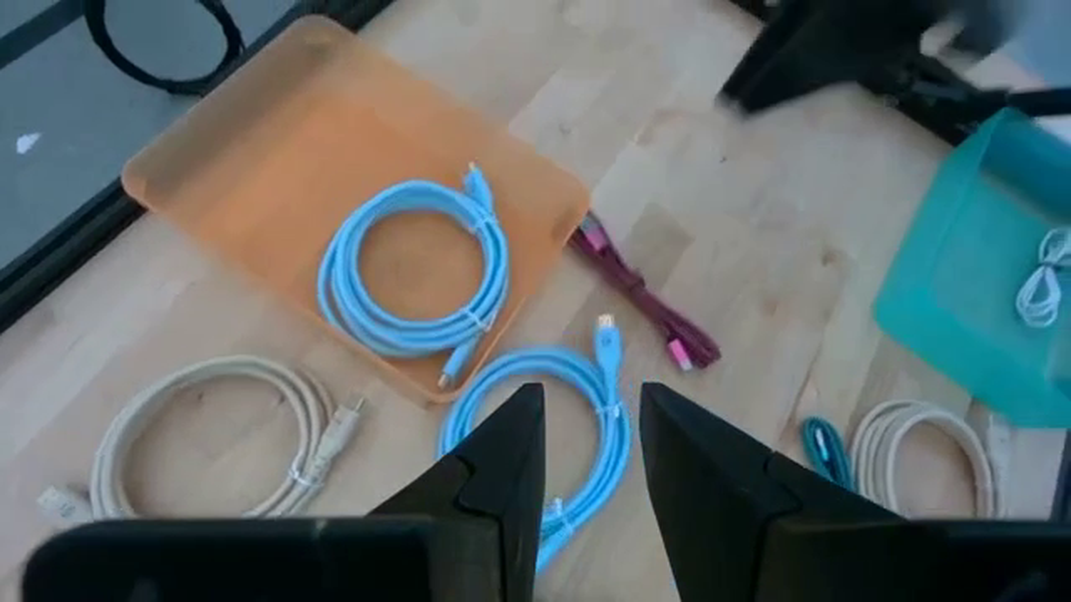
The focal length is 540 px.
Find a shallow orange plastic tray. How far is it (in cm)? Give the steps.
Pixel: (322, 126)
Opposite edges: (216, 90), (521, 305)
Apparent size = √((521 - 216)² + (305 - 90)²) = 373 px
Actual size ≈ 27.6 cm
Depth = focal length × actual size / apparent size = 540 × 27.6 / 373 = 40.0 cm
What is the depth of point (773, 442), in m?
0.422
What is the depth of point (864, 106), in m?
0.572
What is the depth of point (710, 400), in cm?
42.4
